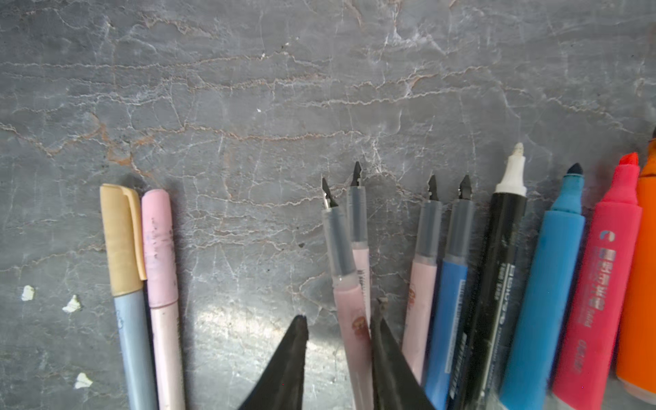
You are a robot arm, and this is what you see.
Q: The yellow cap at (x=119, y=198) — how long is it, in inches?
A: About 2.2 inches.
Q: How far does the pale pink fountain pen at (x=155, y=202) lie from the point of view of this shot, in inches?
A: That's 4.9 inches.
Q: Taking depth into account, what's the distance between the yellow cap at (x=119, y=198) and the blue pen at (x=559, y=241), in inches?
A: approx 8.9 inches
